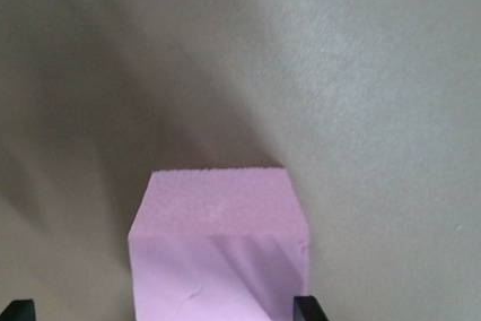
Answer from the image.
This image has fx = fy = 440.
[INFO] measured depth of the pink block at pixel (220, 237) (metres): 0.14
[INFO] the pink block vertical misalignment, end effector frame (metres; use signs: + is up): 0.03
[INFO] the pink block left or right of hand: right
